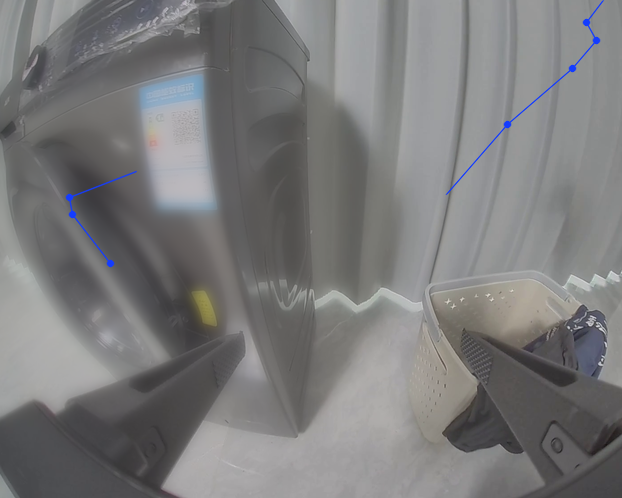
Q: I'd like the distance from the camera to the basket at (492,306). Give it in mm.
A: That's 487 mm.
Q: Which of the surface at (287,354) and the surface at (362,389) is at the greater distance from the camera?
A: Looks like the surface at (362,389).
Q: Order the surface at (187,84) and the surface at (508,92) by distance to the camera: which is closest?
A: The surface at (187,84) is closer.
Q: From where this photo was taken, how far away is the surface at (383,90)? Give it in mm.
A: I'd say 510 mm.
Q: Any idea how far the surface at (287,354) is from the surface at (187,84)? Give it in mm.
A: Around 408 mm, point to point.
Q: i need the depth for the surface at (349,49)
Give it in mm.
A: Around 490 mm.
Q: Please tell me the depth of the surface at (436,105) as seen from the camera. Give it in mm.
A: 510 mm from the camera.
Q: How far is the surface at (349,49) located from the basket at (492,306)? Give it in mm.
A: About 798 mm, straight-line.
